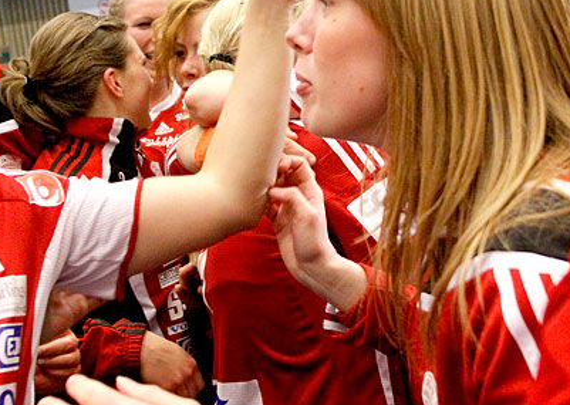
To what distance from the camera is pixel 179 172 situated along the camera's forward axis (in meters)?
2.22

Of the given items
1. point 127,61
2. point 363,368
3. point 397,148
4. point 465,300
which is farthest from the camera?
point 127,61

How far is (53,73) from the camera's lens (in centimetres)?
274

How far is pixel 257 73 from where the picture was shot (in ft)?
5.02

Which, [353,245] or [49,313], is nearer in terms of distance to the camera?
[49,313]

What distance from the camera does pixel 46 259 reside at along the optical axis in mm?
1465

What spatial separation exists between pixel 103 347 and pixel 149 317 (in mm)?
393

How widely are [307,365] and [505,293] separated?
936 millimetres

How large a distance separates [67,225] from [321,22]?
57cm

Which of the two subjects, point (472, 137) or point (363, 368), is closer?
point (472, 137)

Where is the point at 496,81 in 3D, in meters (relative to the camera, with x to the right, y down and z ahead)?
(0.30, -0.17, 1.23)

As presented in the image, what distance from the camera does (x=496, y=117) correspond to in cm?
122

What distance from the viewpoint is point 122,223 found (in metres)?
1.51

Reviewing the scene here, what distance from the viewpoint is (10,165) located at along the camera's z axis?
2508 mm

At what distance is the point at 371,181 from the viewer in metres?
2.04

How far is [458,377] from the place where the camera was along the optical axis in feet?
3.94

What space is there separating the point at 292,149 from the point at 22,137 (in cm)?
122

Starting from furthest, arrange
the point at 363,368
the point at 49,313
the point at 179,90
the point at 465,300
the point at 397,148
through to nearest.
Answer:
the point at 179,90, the point at 363,368, the point at 49,313, the point at 397,148, the point at 465,300

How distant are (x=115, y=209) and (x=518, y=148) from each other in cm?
71

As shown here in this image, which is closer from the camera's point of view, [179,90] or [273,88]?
[273,88]

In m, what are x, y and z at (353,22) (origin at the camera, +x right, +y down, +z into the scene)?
(0.11, -0.29, 1.35)

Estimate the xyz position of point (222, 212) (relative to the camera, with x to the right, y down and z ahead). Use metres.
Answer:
(-0.11, 0.02, 1.51)

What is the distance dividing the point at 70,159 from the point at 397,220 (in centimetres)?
145
